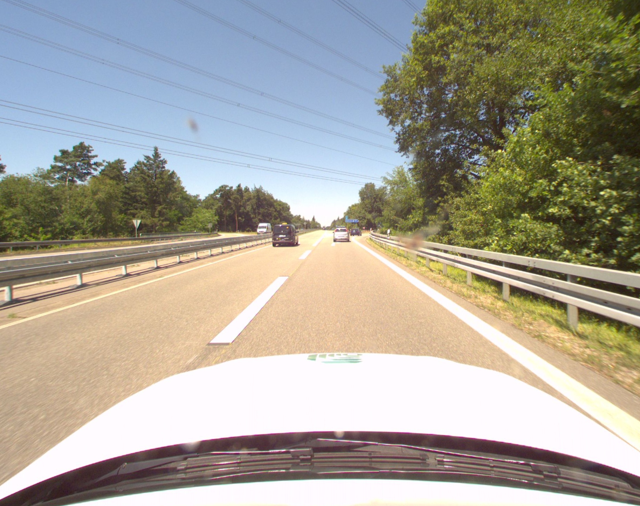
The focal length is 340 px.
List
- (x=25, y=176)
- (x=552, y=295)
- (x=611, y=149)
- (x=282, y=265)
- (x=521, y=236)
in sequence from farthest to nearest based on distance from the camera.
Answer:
1. (x=25, y=176)
2. (x=282, y=265)
3. (x=521, y=236)
4. (x=611, y=149)
5. (x=552, y=295)

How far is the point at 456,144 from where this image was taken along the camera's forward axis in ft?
68.4

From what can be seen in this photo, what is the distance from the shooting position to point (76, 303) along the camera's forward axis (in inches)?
291

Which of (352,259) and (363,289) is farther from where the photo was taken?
(352,259)

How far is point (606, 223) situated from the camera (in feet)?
18.3

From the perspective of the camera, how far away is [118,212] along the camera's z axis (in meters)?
72.5

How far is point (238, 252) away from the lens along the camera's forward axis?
21.5m

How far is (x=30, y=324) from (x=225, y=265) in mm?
8511

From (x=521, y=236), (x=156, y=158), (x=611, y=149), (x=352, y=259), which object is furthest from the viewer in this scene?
(x=156, y=158)

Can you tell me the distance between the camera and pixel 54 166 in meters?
67.4

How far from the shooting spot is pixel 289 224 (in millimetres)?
26394

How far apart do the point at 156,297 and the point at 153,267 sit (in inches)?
244

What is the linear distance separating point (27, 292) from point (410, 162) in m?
19.0

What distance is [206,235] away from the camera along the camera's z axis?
66.8 metres

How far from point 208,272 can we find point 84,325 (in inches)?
252

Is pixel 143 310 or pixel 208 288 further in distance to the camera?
pixel 208 288

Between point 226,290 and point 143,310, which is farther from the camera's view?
point 226,290

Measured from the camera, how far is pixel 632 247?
17.9 ft

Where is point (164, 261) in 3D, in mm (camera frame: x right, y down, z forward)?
(-7143, 362, 16019)

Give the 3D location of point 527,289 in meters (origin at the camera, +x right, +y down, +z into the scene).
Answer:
(3.60, 0.61, 5.84)

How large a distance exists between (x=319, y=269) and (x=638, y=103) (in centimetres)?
937

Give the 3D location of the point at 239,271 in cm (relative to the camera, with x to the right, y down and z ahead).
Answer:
(-285, 62, 1227)

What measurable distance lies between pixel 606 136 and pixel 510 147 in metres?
2.35
